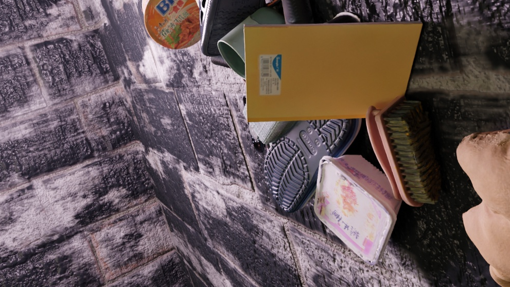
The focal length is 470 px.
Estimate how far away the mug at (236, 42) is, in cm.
79.9
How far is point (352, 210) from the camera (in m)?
0.692
